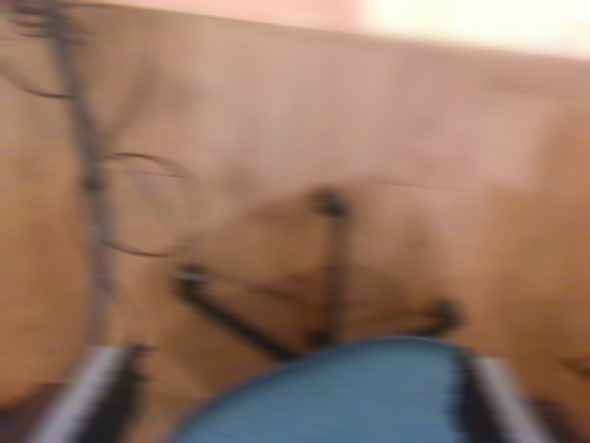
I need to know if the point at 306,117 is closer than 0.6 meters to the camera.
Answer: no
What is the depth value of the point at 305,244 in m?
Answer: 1.025
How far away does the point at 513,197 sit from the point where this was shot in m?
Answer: 0.989
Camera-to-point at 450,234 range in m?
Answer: 1.013
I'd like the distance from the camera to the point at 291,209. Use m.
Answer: 1.002
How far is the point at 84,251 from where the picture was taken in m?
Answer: 1.043
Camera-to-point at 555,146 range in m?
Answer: 0.953
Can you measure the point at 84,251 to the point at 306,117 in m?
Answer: 0.481
